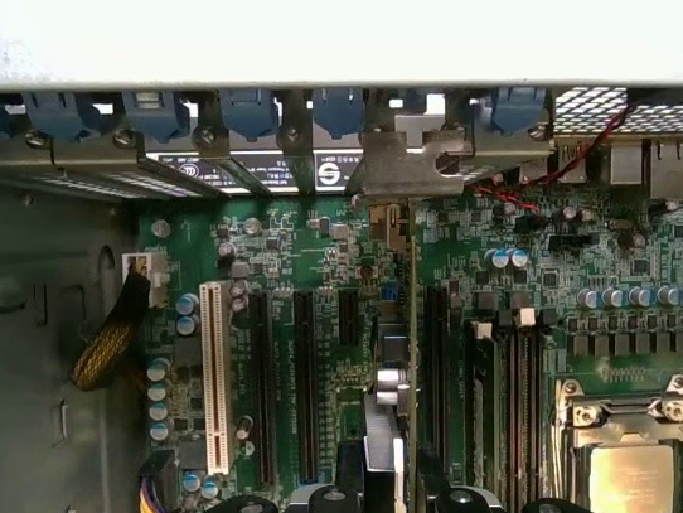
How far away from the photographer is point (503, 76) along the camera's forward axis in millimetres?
82

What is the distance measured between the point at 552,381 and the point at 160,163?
8.01 inches

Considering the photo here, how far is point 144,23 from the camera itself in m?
0.08

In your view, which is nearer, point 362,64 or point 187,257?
point 362,64

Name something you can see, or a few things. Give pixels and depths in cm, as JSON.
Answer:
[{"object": "motherboard", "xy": [275, 250], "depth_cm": 23.1}, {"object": "bracket", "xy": [410, 165], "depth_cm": 11.4}, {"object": "gpu", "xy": [386, 430], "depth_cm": 12.7}]

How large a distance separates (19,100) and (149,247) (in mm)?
122

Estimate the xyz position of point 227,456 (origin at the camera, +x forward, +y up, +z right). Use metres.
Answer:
(0.218, -0.089, -0.050)

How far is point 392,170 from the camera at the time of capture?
11.4 cm

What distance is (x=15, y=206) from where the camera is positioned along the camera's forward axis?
148 mm

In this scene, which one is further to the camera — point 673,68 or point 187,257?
point 187,257

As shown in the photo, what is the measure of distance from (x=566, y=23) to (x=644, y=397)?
21.8cm

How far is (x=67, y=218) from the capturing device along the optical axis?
0.586 feet

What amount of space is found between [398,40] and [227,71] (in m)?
0.03

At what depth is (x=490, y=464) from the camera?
0.773 ft

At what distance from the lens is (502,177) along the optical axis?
0.723 ft

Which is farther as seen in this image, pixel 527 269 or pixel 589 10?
pixel 527 269

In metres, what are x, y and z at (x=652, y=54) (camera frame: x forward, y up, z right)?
(0.083, 0.034, 0.053)

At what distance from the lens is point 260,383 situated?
228mm
